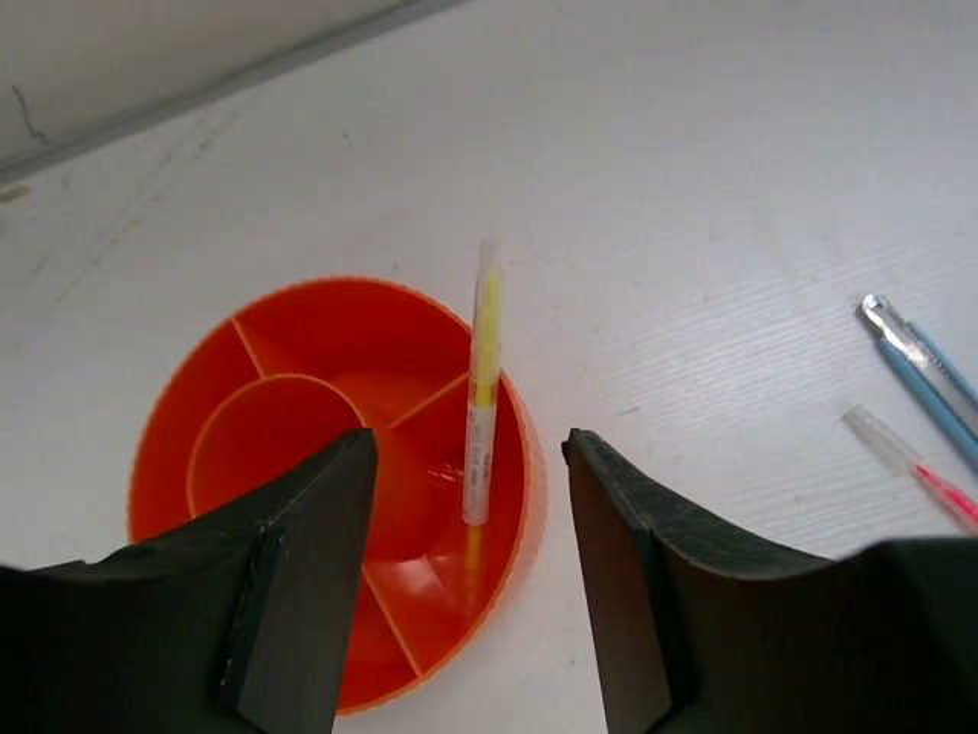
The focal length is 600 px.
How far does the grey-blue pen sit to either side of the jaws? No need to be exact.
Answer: Right: 192 mm
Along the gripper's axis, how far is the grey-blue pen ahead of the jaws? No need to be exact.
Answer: 85 mm
